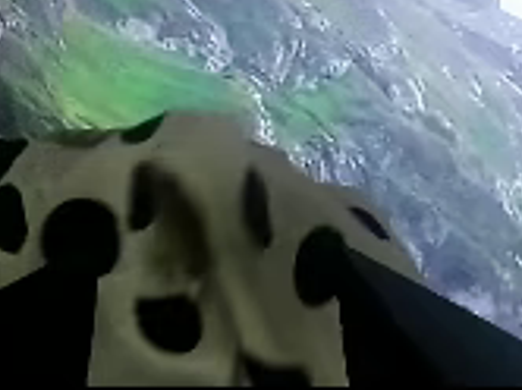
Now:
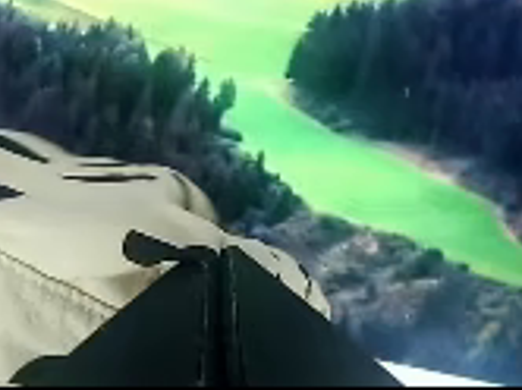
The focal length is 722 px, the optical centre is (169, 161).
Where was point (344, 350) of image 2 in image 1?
on the gripper
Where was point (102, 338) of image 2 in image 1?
on the gripper
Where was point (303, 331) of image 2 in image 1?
on the gripper
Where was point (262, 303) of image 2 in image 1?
on the gripper
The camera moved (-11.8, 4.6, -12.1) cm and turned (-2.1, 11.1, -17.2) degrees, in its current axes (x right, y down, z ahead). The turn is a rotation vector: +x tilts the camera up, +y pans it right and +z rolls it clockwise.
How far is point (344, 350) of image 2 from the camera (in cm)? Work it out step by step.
In image 1: it moves with the camera, so can't triangulate
Depth by eye ≈ 11.2 cm
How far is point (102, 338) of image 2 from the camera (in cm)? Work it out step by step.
In image 1: it moves with the camera, so can't triangulate
Depth by eye ≈ 11.7 cm
